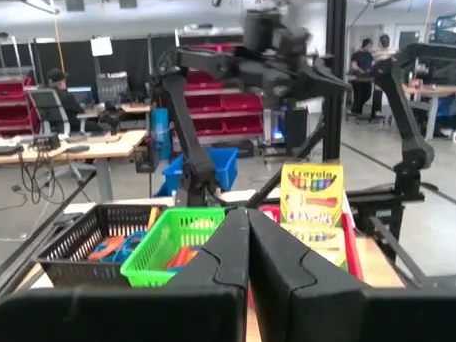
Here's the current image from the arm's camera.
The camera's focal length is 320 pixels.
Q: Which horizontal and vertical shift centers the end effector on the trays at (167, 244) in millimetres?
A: Left by 77 millimetres and down by 182 millimetres.
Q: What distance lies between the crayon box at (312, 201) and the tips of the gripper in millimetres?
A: Roughly 308 millimetres.
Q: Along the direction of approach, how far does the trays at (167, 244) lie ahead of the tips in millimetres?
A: Roughly 269 millimetres.
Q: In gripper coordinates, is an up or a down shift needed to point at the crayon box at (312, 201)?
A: Down.
